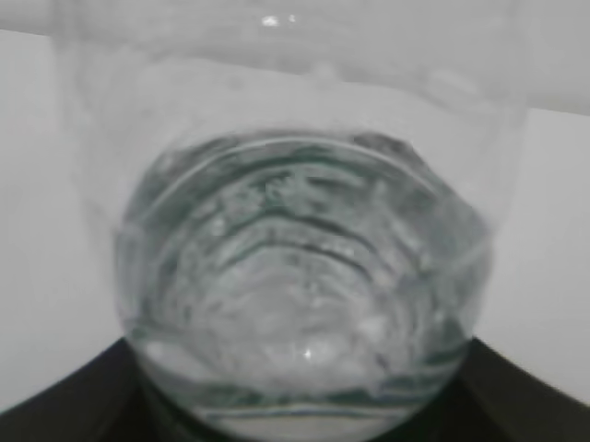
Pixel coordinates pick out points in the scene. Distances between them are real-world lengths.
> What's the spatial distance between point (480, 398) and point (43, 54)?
Close to 46.4 cm.
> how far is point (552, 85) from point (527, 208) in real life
Around 15.0 cm, point to point.
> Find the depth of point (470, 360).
The camera is 8.0 cm from point (470, 360).
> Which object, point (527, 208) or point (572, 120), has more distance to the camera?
point (572, 120)
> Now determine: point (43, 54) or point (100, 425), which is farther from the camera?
Farther: point (43, 54)
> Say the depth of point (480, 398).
Around 6.8 cm.
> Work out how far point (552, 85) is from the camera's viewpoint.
Approximately 32.4 cm.
